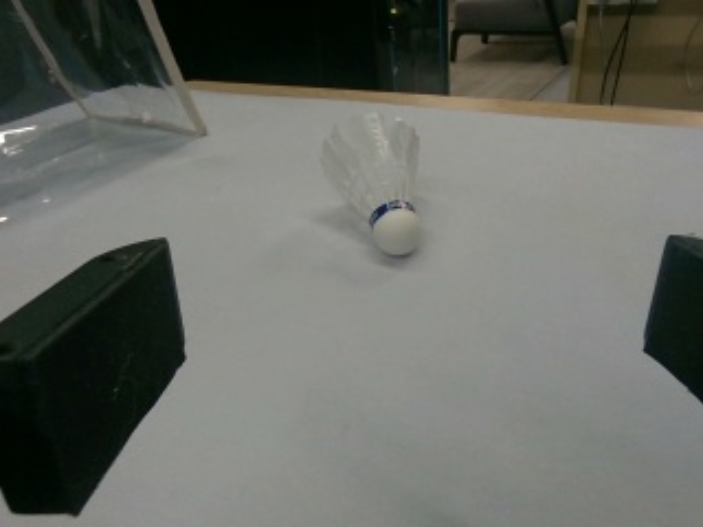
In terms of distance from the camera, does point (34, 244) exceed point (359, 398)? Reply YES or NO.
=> YES.
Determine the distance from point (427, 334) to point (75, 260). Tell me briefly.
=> About 22.9 cm apart.
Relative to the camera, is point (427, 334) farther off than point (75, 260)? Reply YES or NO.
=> NO.
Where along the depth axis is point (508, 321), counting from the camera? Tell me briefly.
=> Depth: 20.4 cm.
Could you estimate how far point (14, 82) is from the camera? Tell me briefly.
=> 53.4 cm.
